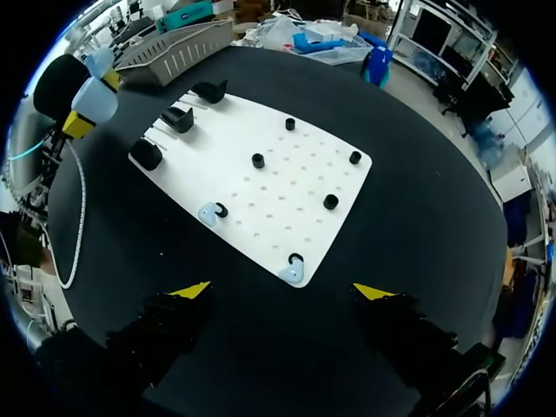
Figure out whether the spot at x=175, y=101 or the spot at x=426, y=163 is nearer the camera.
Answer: The spot at x=426, y=163.
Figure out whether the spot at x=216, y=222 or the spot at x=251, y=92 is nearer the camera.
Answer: The spot at x=216, y=222.
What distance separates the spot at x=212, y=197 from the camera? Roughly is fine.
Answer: 171 mm.
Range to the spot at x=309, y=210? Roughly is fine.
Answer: 166 mm.
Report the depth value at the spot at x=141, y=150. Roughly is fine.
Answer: 158 mm.
